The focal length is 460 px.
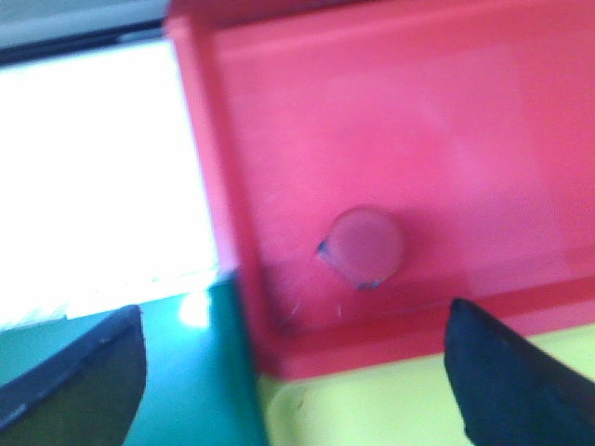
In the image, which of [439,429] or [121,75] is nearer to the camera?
[439,429]

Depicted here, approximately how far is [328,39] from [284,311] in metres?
0.189

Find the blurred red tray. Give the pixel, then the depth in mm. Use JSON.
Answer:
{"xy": [483, 122], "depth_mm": 312}

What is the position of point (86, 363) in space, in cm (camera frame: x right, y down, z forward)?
(-3.8, 2.8, 8.5)

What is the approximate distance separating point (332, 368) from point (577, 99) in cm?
24.3

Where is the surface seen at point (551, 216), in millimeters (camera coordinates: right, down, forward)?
(168, 3, 302)

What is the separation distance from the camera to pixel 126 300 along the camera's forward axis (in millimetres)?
225

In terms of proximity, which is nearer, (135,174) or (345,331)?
(345,331)

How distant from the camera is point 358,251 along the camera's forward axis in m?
0.224

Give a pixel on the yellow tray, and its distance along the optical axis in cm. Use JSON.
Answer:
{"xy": [372, 409], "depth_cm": 28.6}

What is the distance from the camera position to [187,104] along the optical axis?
0.931 ft

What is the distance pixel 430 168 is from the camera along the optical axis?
0.308 meters

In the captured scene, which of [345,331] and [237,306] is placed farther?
[345,331]

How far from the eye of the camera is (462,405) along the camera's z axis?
4.25 inches

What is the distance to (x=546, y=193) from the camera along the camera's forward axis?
305mm

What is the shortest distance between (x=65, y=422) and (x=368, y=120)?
270 mm

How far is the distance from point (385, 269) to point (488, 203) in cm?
12.1

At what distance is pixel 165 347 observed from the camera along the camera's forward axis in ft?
0.732

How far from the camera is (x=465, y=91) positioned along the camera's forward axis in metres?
0.315
